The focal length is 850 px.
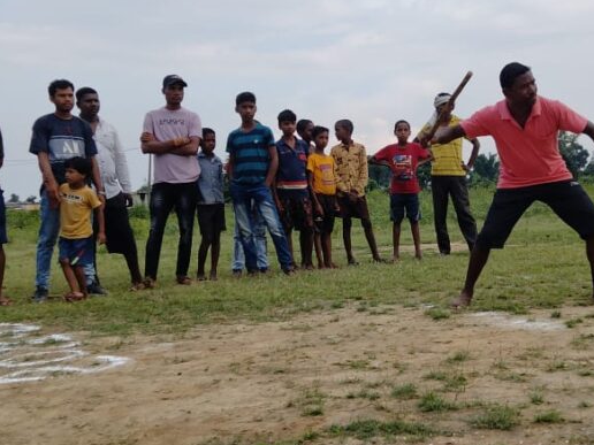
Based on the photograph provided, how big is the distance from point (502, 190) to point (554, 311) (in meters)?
1.05

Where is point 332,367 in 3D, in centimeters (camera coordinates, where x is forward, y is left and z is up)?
(410, -17, -70)

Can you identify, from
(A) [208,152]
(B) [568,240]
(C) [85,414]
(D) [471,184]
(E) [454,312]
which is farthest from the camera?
(D) [471,184]

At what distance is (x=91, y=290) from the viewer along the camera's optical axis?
7976 millimetres

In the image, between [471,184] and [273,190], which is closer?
[273,190]

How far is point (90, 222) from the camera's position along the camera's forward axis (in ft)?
25.3

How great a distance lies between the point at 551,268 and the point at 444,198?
7.72 feet

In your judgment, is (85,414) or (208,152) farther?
(208,152)

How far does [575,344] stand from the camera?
13.8 feet

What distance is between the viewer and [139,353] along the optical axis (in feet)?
16.2

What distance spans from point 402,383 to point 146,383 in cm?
123

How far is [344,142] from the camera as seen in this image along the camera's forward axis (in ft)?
32.4

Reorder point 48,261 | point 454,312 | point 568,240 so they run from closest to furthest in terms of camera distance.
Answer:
point 454,312
point 48,261
point 568,240

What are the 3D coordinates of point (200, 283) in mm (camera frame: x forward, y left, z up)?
(8457, 918, -591)

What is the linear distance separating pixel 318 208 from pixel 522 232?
4.96 m

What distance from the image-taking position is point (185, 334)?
5476 millimetres

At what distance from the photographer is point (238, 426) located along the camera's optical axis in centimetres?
325

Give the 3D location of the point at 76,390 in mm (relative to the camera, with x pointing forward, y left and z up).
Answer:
(4064, 995, -767)

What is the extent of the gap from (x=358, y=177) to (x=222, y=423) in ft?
22.2

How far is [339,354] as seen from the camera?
4.41 meters

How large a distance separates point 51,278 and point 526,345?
6.80 m

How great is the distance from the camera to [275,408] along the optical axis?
3434 mm

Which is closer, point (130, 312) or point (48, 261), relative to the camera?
point (130, 312)
